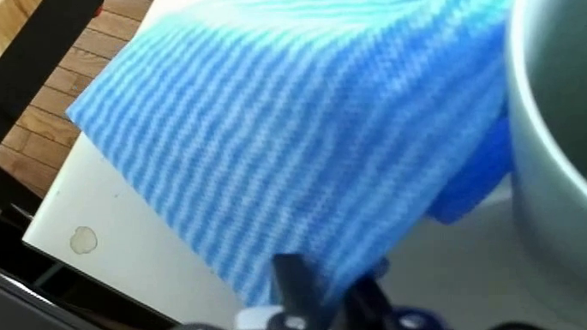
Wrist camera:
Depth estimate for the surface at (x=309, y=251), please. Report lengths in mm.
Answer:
168 millimetres
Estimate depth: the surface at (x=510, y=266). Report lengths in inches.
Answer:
8.6 inches
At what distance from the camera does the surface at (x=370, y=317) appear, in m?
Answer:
0.133 metres
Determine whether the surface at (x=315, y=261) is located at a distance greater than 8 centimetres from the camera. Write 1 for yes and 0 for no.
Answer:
1
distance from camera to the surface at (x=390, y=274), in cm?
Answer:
23.0 centimetres
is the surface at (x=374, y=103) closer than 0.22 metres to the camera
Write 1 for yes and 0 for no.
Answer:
1
